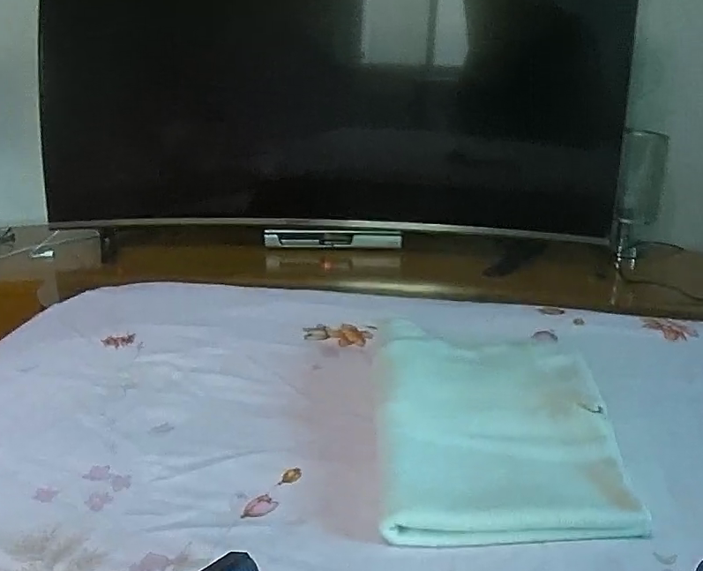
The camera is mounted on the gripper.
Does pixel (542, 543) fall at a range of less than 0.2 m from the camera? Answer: nope
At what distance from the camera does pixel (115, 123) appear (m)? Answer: 1.29
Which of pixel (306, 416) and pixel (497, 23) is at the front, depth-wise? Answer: pixel (306, 416)
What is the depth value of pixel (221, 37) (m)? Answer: 1.20
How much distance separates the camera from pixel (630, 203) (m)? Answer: 1.30
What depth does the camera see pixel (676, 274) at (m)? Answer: 1.21
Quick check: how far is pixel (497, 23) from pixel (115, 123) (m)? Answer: 0.77
